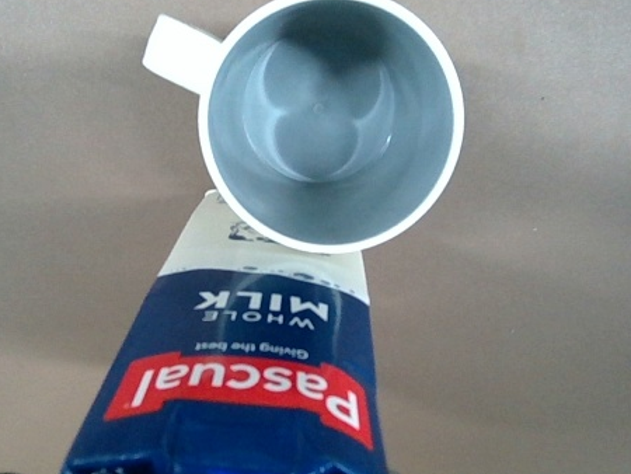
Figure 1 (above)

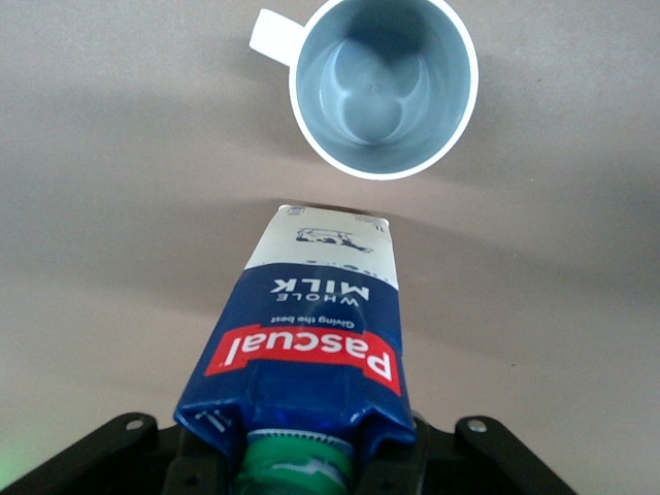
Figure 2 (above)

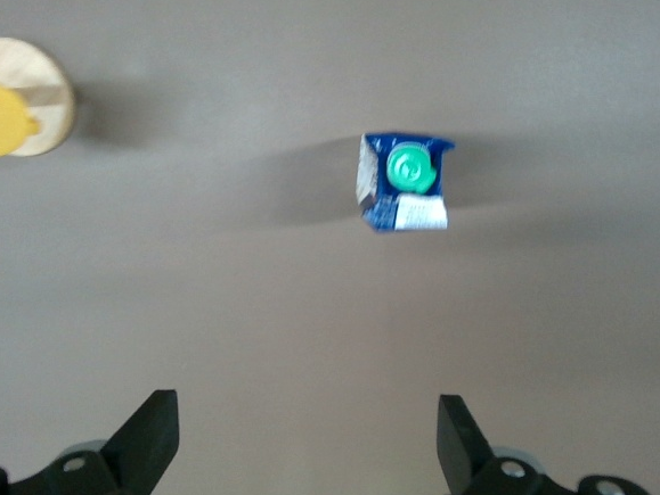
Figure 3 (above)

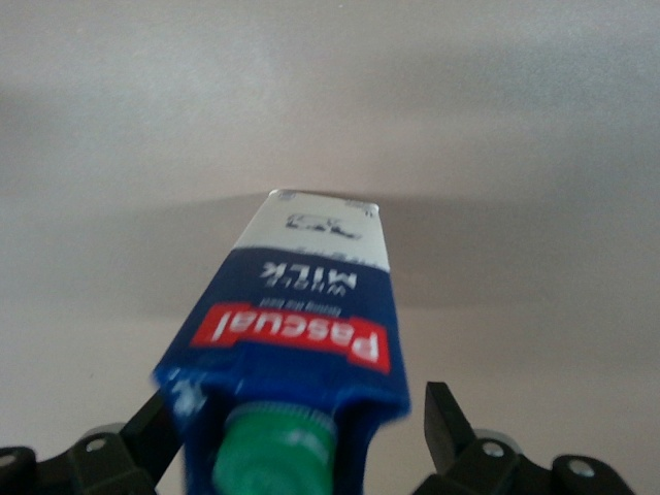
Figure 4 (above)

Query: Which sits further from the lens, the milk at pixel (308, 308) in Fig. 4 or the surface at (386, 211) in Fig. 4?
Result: surface at (386, 211) in Fig. 4
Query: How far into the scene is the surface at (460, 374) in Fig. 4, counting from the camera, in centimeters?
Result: 32.0
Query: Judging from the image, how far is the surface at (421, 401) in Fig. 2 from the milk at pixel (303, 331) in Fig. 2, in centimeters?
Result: 26.1
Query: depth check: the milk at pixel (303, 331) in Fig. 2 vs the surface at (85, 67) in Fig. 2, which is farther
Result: surface at (85, 67) in Fig. 2
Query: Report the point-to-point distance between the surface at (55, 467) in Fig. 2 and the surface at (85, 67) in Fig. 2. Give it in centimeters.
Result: 26.4
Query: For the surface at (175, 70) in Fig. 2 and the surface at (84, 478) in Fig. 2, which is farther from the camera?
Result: surface at (175, 70) in Fig. 2
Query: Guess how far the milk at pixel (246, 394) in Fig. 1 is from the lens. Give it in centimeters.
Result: 10.8
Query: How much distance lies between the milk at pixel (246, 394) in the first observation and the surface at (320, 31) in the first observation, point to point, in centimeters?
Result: 17.3
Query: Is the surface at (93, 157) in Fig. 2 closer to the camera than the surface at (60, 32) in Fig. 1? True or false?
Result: false
